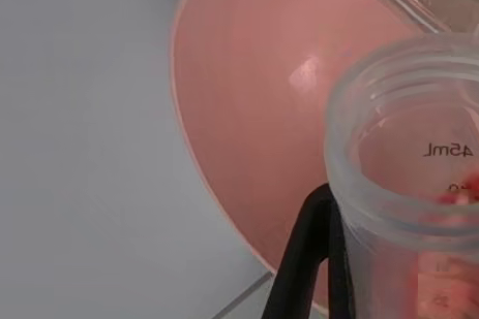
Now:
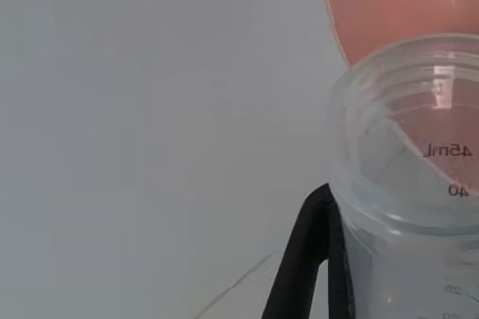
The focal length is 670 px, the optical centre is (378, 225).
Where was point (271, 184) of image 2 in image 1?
[127, 312]
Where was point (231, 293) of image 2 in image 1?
out of view
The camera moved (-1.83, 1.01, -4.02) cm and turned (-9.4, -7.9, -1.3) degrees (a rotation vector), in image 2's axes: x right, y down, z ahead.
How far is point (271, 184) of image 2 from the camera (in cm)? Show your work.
Same point in image 1: (127, 312)
Lens distortion: small
With the camera's turn undone = (127, 312) rotated by (9.4, 7.9, 1.3) degrees = (229, 196)
Disparity in x = 229 − 271 = -42 px
Pixels from centre = 229 − 378 = -149 px
Depth = (focal length × move right − pixels from centre × move ahead) / disparity = (670 × (-1.83) − (-149) × (-4.02)) / (-42) = (-1226.1 − 598.98) / (-42) = -1825.08 / (-42) = 43.5 cm
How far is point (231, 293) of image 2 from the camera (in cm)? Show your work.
Same point in image 1: out of view, so can't triangulate
Depth ≈ 44.4 cm
